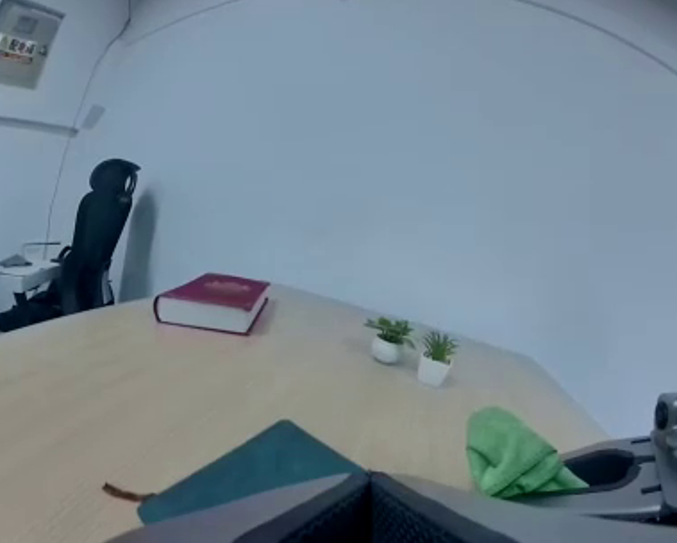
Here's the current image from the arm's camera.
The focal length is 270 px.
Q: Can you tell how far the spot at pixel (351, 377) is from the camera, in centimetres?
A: Around 38.8 centimetres
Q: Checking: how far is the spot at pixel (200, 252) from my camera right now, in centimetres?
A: Around 122.2 centimetres
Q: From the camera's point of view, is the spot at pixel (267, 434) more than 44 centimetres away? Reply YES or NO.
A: NO
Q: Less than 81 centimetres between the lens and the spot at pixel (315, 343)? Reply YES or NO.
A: YES
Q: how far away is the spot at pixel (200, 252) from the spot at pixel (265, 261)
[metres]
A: Around 0.361 metres
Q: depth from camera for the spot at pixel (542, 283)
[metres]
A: Around 0.774 metres
